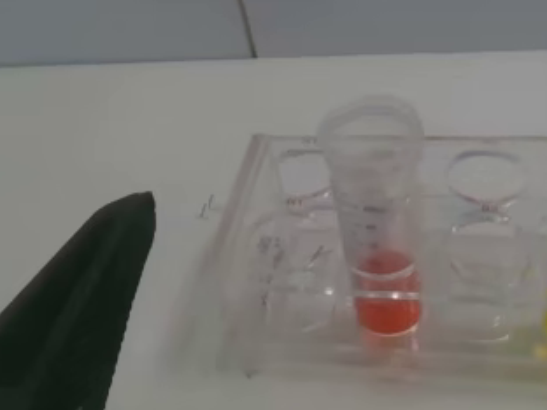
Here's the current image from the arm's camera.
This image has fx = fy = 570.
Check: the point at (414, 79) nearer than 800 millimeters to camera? Yep.
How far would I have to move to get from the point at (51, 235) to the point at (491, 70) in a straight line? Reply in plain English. Around 306 millimeters.
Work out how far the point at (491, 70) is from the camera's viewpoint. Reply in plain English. It's 386 millimeters away.
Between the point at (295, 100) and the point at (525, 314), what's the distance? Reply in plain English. Around 226 millimeters.
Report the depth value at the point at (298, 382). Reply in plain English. 251 millimeters or so.
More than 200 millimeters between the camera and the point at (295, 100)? Yep.
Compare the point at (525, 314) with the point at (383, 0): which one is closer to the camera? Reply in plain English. Should be the point at (525, 314).
